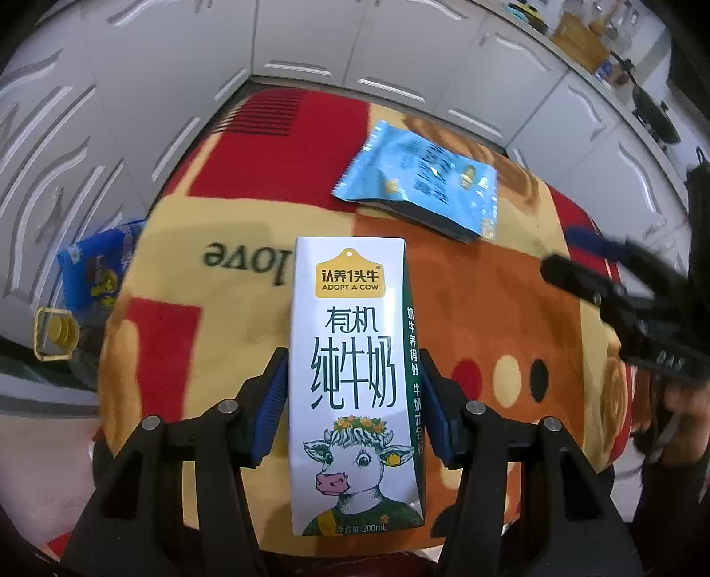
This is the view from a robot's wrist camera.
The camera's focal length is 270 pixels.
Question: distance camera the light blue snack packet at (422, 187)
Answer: roughly 0.17 m

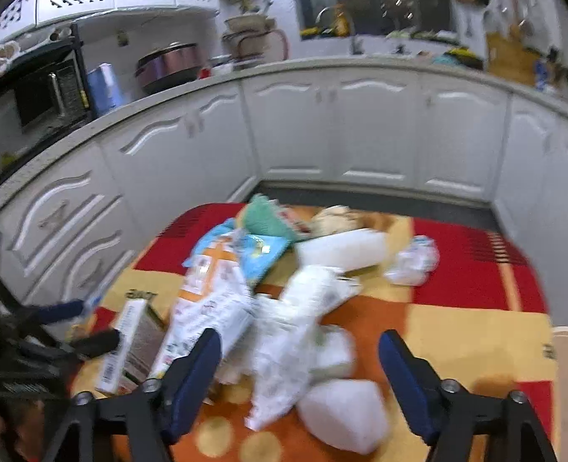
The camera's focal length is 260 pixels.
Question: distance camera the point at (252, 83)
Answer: roughly 1.24 m

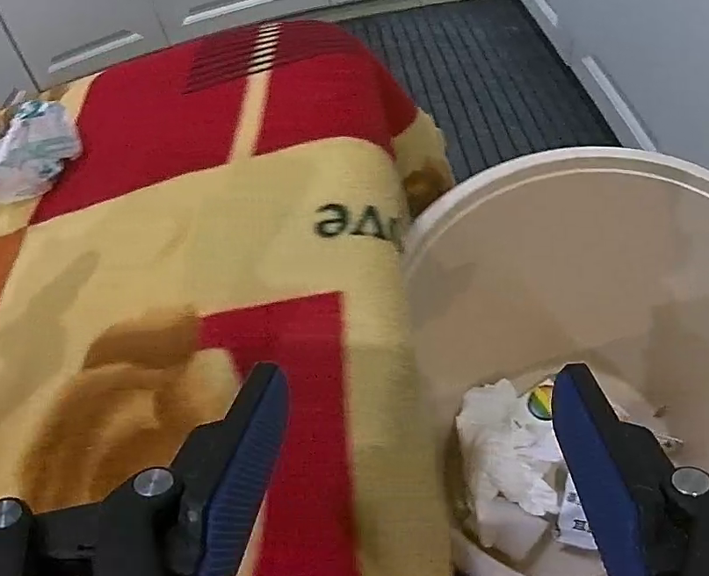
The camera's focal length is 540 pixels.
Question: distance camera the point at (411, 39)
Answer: roughly 1.21 m

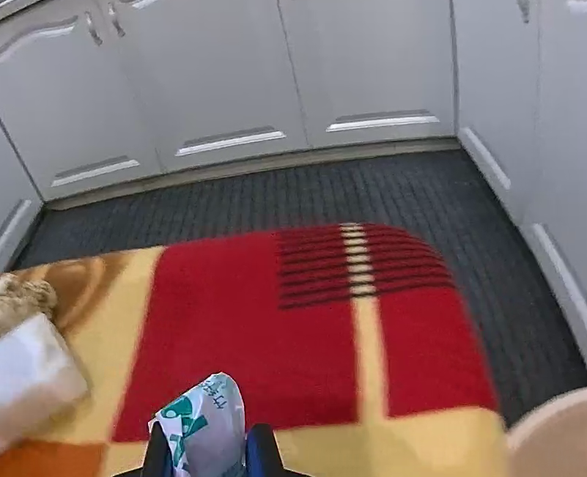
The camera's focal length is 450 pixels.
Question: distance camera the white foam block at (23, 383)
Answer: roughly 0.20 m

